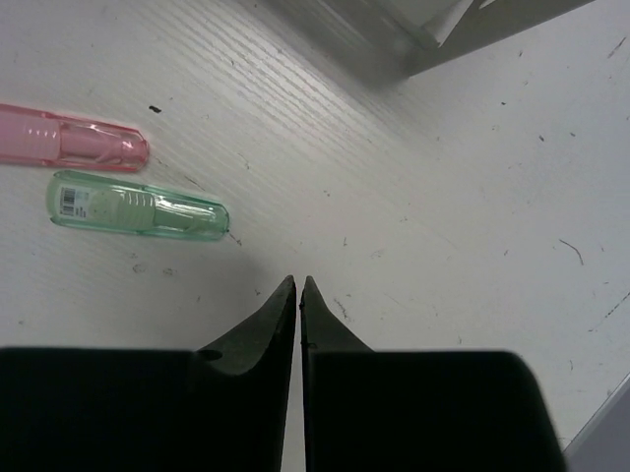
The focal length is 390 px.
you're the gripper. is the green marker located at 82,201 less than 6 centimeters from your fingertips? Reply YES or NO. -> NO
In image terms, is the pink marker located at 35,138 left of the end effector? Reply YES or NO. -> YES
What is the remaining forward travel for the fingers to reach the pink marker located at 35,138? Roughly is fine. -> Something like 7 centimeters.
